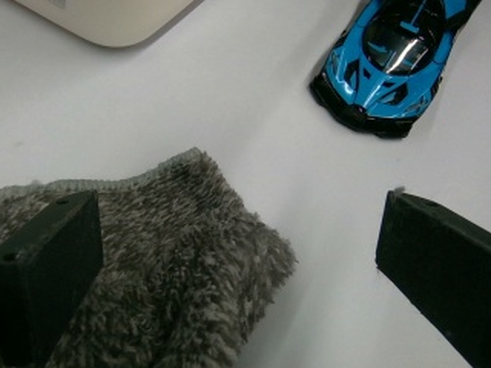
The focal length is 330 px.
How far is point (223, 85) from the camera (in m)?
0.214
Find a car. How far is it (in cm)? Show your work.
Location: (373, 86)
Edges: (352, 26), (440, 80)
Span in the image = √((440 − 352)² + (80 − 26)²) = 103 px
Physical span ≈ 6.4 cm
Distance = focal length × physical span ÷ span in the image = 330 × 6.4 ÷ 103 = 20.5 cm
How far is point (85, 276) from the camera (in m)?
0.083
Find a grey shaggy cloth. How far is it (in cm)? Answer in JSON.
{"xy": [197, 267], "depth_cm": 10.7}
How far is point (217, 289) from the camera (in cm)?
9.7
